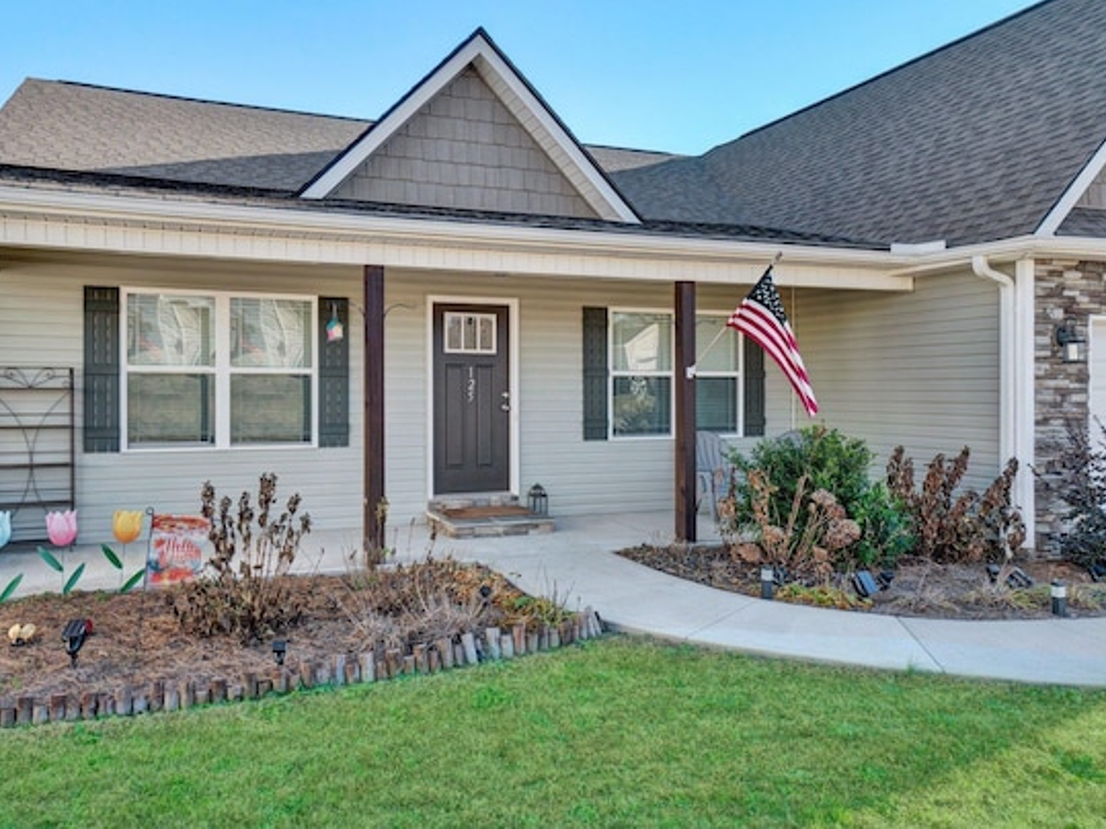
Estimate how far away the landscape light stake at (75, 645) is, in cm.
410.9
